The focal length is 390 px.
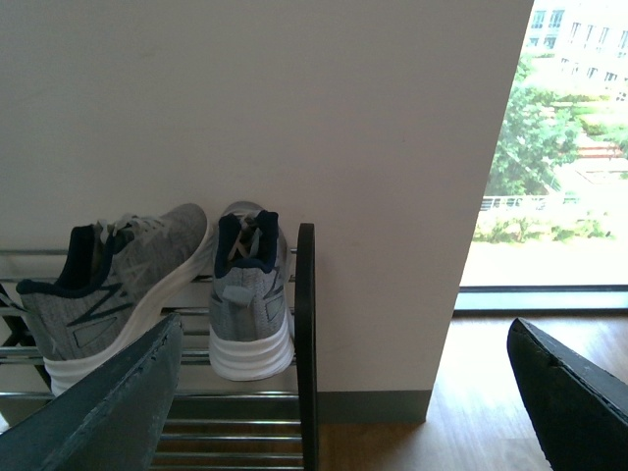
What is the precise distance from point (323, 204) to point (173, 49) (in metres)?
0.266

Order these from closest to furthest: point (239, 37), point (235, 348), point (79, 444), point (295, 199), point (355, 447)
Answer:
point (79, 444) → point (235, 348) → point (239, 37) → point (295, 199) → point (355, 447)

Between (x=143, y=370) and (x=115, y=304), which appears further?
(x=115, y=304)

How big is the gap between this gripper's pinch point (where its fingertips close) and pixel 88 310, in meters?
0.321

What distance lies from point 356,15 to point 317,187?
0.213m

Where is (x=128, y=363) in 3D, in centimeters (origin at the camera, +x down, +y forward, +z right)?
(2.5, 7.8, -3.7)

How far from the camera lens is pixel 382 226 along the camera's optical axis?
0.577 m

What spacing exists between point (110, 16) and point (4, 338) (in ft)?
1.746

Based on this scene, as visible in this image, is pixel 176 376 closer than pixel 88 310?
Yes

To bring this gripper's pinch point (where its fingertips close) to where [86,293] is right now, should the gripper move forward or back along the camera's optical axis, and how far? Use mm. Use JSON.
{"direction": "forward", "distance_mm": 240}

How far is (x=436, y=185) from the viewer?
548mm

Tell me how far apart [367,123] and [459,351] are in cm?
82.1

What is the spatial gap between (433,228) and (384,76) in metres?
0.234

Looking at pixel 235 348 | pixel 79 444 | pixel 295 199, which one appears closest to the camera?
pixel 79 444

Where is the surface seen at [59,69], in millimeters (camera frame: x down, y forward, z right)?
(-199, 450, -296)

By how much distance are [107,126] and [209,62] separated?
0.513ft

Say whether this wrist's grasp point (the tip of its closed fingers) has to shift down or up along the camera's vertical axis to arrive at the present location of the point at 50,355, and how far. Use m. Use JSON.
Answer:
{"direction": "down", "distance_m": 0.078}

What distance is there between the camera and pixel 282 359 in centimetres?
37.5

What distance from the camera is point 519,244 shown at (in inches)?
48.88

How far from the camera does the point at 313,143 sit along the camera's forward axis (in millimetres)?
508

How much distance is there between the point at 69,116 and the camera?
1.572ft

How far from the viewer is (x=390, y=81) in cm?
46.8

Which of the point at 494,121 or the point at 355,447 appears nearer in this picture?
the point at 494,121

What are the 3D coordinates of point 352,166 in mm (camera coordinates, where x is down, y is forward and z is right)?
(-99, 526, 52)

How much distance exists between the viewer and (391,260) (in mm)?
610

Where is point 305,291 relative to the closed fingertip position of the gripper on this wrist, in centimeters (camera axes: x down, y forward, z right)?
(2.9, 29.1, -1.7)

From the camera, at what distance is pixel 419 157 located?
0.523 m
